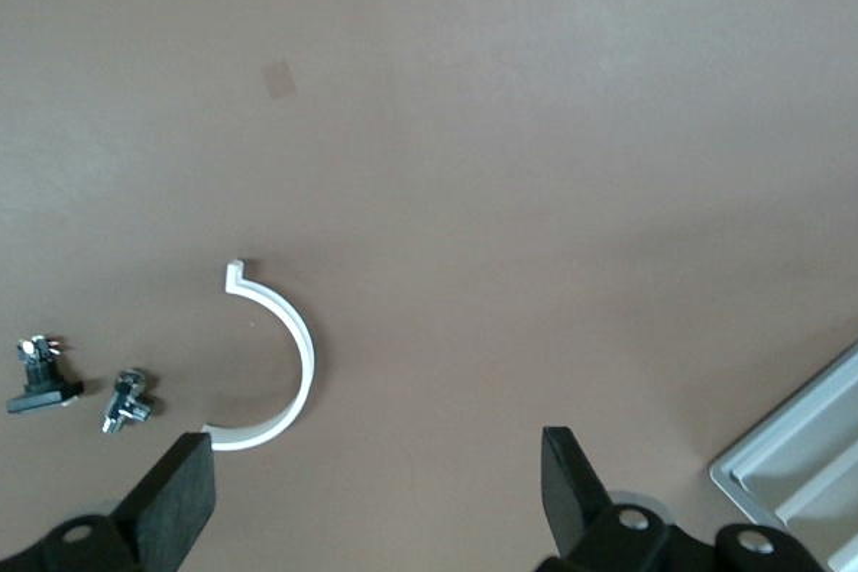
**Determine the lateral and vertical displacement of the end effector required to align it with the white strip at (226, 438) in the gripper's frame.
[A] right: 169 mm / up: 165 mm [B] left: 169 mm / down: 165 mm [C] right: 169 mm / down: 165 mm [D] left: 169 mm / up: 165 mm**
B

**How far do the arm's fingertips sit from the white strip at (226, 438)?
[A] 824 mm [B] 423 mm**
B

